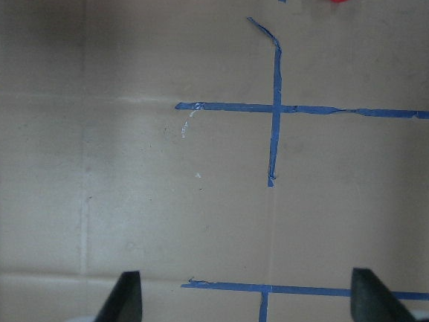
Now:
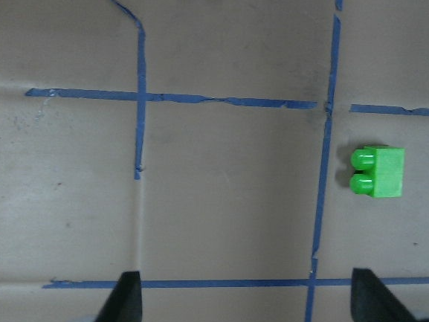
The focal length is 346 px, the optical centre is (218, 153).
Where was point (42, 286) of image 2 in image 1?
[180, 285]
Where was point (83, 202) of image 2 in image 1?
[220, 207]
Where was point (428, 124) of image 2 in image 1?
out of view
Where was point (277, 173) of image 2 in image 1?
[408, 183]
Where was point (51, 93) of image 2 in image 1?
[196, 106]
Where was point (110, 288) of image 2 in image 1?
[242, 291]
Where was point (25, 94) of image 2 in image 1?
[174, 108]
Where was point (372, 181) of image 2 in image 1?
out of view
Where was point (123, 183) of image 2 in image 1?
[257, 189]
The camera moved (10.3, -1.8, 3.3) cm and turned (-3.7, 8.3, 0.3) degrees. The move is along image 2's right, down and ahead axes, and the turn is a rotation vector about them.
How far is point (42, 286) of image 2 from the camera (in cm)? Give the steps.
In image 1: (180, 285)
Lens distortion: small
With the camera's turn undone = (180, 285) rotated by (3.7, -8.3, -0.3) degrees = (130, 263)
Parallax in x = 130 - 42 = 88 px
Pixels from centre = 130 - 218 = -88 px
Depth = (focal length * move right - pixels from centre * move ahead) / parallax = (346 * 10.3 - (-88) * 3.3) / 88 = (3563.8 - (-290.4)) / 88 = 3854.2 / 88 = 43.8 cm
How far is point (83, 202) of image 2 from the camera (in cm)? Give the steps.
In image 1: (220, 207)
Lens distortion: small
With the camera's turn undone = (220, 207) rotated by (3.7, -8.3, -0.3) degrees = (170, 185)
Parallax in x = 170 - 83 = 87 px
Pixels from centre = 170 - 218 = -48 px
Depth = (focal length * move right - pixels from centre * move ahead) / parallax = (346 * 10.3 - (-48) * 3.3) / 87 = (3563.8 - (-158.4)) / 87 = 3722.2 / 87 = 42.8 cm
